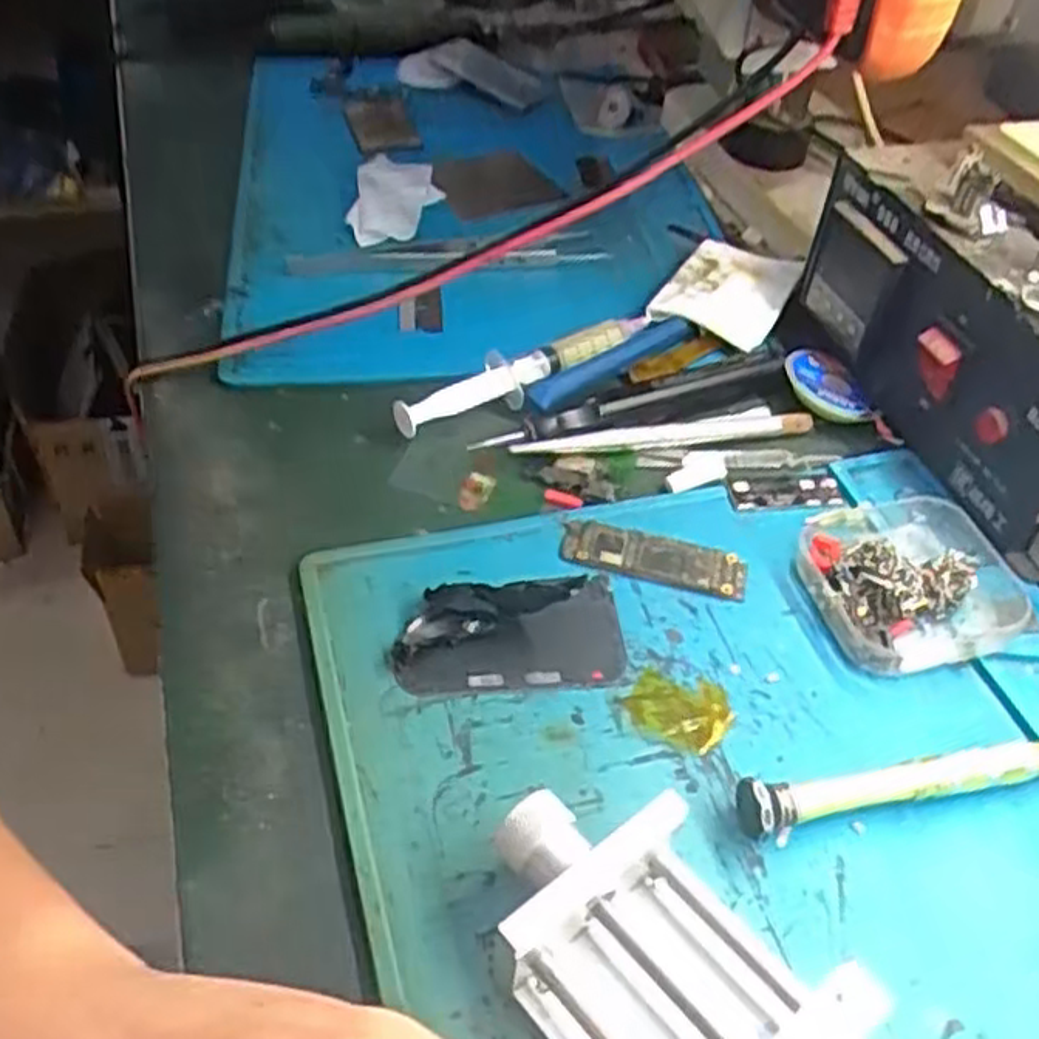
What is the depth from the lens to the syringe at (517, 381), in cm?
42.1
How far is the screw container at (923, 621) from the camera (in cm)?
34.2
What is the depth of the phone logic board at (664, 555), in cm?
35.0
